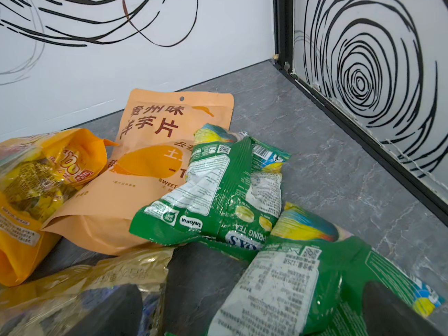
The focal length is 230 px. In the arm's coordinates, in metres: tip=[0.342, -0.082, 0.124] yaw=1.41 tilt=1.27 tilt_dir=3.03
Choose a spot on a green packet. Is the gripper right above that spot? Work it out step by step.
Green packet: pixel (311, 270)
Where the gripper would land: (263, 330)
Gap right in the image ≈ 0.033 m
Gap up in the image ≈ 0.028 m
Image right, in the arm's axes = (cos(yaw), sin(yaw)) = (cos(1.41), sin(1.41)) = (0.160, 0.987)
Image up, in the arm's axes = (-sin(yaw), cos(yaw)) = (-0.987, 0.160)
Move = gap right × image right + gap up × image up = 0.033 × (0.160, 0.987) + 0.028 × (-0.987, 0.160) = (-0.022, 0.037) m
New position = tip + move = (0.342, -0.082) + (-0.022, 0.037) = (0.320, -0.045) m
Length of the move = √((-0.022)² + 0.037²) = 0.043 m
Lined up (within 0.02 m)? 0.043 ≥ 0.02, so no
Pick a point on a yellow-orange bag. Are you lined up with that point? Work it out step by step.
Yellow-orange bag: pixel (9, 185)
Where the gripper would land: (263, 330)
Gap right in the image ≈ -0.226 m
Gap up in the image ≈ 0.106 m
Image right, in the arm's axes = (cos(yaw), sin(yaw)) = (cos(1.41), sin(1.41)) = (0.160, 0.987)
Image up, in the arm's axes = (-sin(yaw), cos(yaw)) = (-0.987, 0.160)
Move = gap right × image right + gap up × image up = -0.226 × (0.160, 0.987) + 0.106 × (-0.987, 0.160) = (-0.141, -0.206) m
New position = tip + move = (0.342, -0.082) + (-0.141, -0.206) = (0.201, -0.288) m
Length of the move = √((-0.141)² + (-0.206)²) = 0.250 m
Lined up (within 0.02 m)? 0.250 ≥ 0.02, so no
